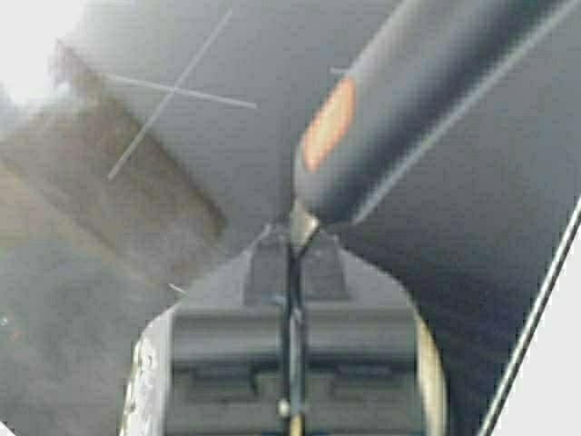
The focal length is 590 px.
### Where along the depth axis is pixel (268, 123), counting from the camera?
496 millimetres.

### depth from camera for pixel (81, 263)
498 millimetres.

### What's the camera's distance to pixel (52, 36)?
717 millimetres.

